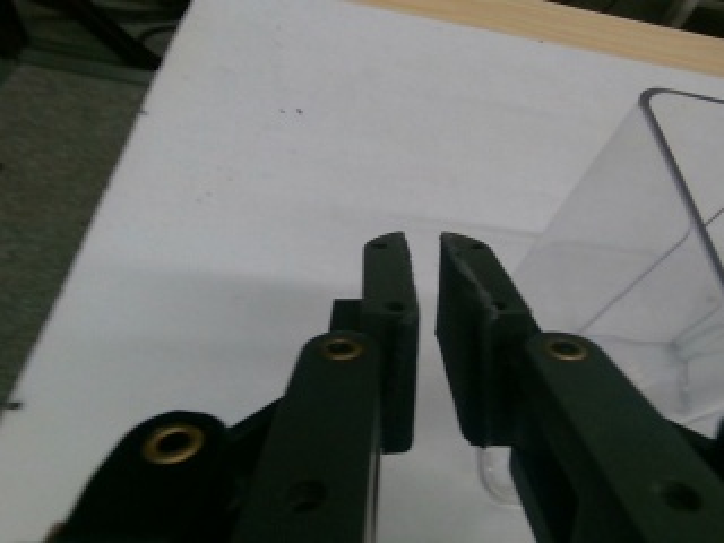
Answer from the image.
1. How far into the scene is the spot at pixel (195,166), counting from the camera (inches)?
7.8 in
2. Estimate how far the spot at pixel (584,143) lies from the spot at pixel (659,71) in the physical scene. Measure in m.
0.113 m
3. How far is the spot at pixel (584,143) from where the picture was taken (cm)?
25.0 cm
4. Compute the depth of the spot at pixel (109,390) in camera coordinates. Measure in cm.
14.7 cm
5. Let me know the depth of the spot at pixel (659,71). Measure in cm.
30.6 cm
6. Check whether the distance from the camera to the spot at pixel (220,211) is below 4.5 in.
no
